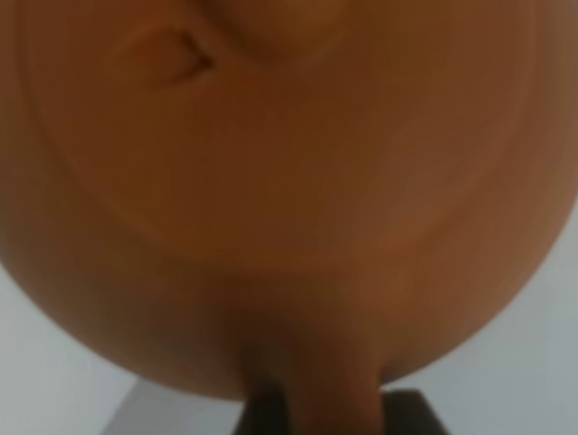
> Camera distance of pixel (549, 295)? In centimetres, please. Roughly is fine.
about 40 cm
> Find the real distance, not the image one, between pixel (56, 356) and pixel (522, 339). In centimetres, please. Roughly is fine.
about 19 cm
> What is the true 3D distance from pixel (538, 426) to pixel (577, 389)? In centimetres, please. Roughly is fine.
about 2 cm
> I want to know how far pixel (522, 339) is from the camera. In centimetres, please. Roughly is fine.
about 40 cm
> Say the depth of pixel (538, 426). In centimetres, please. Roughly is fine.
about 40 cm
